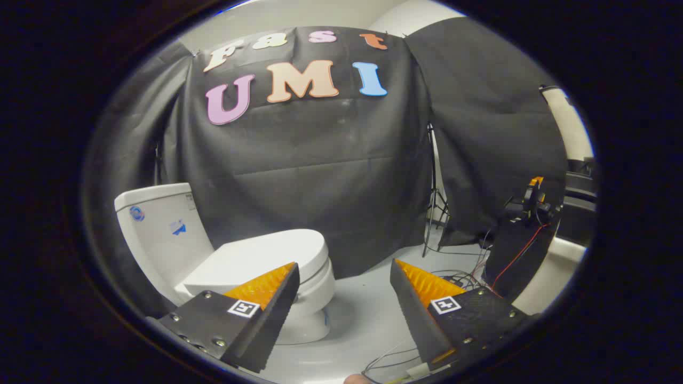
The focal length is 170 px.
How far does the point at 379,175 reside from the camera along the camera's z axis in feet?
2.85

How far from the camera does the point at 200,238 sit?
1.560ft

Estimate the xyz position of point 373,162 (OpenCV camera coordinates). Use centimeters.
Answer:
(14.1, -20.8, 85.4)

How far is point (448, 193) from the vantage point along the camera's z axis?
1011mm

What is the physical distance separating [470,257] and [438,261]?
10.08 inches

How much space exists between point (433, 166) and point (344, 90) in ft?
2.46

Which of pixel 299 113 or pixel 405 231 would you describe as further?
pixel 405 231

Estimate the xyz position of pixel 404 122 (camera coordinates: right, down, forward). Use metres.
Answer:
(0.328, -0.485, 0.849)

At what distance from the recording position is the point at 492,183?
0.81 metres

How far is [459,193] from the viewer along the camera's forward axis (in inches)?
38.02

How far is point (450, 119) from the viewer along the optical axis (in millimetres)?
849

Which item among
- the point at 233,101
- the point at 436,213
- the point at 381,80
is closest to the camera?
the point at 233,101

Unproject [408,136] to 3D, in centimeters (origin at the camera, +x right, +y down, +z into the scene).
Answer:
(34.9, -39.7, 87.4)

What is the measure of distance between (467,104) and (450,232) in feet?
3.40

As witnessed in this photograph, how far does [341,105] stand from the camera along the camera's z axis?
795 millimetres

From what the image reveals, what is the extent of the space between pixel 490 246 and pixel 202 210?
6.112 ft

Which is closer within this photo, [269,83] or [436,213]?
[269,83]

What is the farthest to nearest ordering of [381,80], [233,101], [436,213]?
1. [436,213]
2. [381,80]
3. [233,101]

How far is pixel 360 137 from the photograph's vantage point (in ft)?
2.73

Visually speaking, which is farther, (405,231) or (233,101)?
(405,231)

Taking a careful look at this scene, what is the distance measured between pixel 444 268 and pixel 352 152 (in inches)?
36.67

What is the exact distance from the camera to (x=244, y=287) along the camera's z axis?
9.5 centimetres

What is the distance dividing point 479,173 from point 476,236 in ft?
1.82
